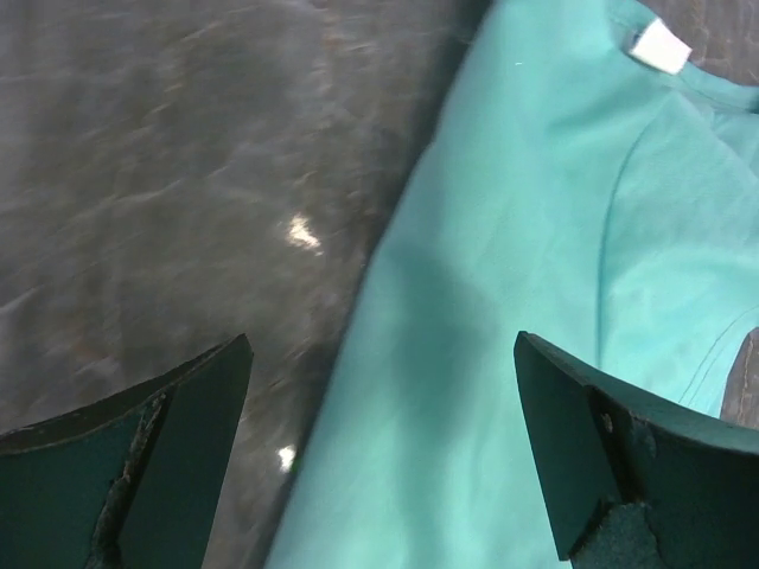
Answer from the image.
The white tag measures 1.7 centimeters across.
